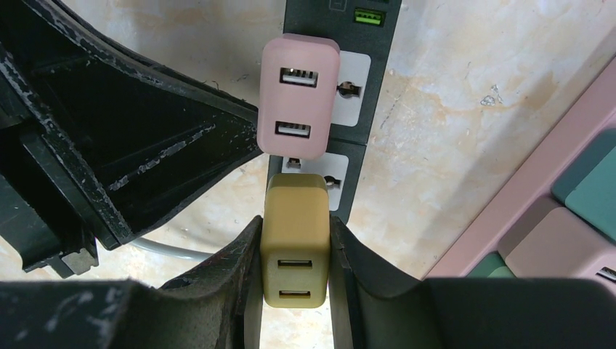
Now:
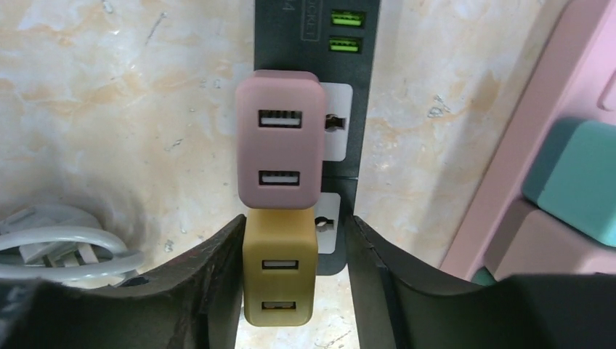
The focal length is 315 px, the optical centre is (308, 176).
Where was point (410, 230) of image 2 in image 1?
[433, 206]
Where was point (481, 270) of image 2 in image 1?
[492, 253]
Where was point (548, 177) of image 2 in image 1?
[581, 179]
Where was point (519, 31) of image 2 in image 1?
[592, 38]
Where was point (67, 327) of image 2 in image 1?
on the gripper
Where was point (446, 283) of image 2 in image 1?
on the gripper
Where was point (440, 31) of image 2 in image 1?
[516, 23]
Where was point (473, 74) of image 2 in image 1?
[535, 72]
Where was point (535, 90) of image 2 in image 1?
[590, 99]
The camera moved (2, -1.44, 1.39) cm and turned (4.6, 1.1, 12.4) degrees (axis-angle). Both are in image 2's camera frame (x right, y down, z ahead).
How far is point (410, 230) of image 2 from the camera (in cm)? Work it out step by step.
Match in image 1: (433, 206)
Lens distortion: small
Corrected for the turn = (433, 206) rotated by (-4.6, -1.1, -12.4) degrees = (433, 204)
Shift in y = 204 - 230 = -26 px
Pixels from centre = 204 - 176 = 28 px
Depth = (focal length * move down - pixels from centre * move ahead) / shift = (315 * (-1.44) - 28 * 1.39) / (-26) = (-453.6 - 38.92) / (-26) = -492.52 / (-26) = 18.9 cm
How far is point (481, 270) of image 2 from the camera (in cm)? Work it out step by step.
Match in image 1: (492, 253)
Lens distortion: small
Corrected for the turn = (492, 253) rotated by (-4.6, -1.1, -12.4) degrees = (502, 238)
Shift in y = 238 - 270 = -32 px
Pixels from centre = 238 - 176 = 62 px
Depth = (focal length * move down - pixels from centre * move ahead) / shift = (315 * (-1.44) - 62 * 1.39) / (-32) = (-453.6 - 86.18) / (-32) = -539.78 / (-32) = 16.9 cm
